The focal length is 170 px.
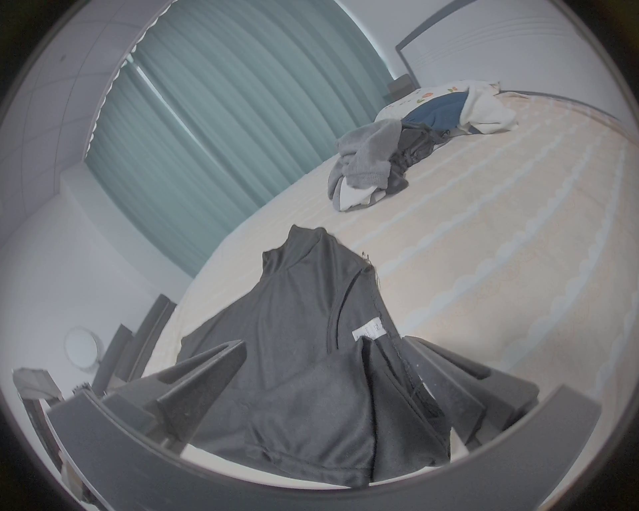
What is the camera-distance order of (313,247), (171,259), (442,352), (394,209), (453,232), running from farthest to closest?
(171,259) → (313,247) → (394,209) → (453,232) → (442,352)

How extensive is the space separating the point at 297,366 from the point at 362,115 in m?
1.701

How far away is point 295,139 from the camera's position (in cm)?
128.3

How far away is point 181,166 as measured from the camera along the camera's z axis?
1.325 metres

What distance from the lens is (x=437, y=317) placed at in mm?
132

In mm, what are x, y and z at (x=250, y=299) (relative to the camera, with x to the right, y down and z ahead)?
(-147, 95, 350)

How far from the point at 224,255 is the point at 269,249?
1.830ft

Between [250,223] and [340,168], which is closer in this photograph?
[340,168]

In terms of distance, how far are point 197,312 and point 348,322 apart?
0.620 metres

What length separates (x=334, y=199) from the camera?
1.316 ft

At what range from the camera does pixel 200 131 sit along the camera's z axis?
115.2cm

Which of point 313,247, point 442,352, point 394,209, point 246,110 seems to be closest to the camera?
point 442,352

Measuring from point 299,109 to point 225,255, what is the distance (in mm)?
1254

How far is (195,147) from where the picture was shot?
4.055ft

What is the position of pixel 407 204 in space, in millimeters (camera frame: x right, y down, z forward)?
(149, -87, 265)

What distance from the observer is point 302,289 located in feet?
0.884

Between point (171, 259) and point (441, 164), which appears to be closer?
point (441, 164)

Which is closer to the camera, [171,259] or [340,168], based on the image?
[340,168]

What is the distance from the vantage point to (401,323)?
5.93 inches

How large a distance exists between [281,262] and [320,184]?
1.446 feet

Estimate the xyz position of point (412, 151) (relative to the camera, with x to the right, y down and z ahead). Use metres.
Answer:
(0.218, -0.242, 0.335)

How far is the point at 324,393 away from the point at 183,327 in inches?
26.49

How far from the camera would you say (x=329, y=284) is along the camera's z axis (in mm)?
240
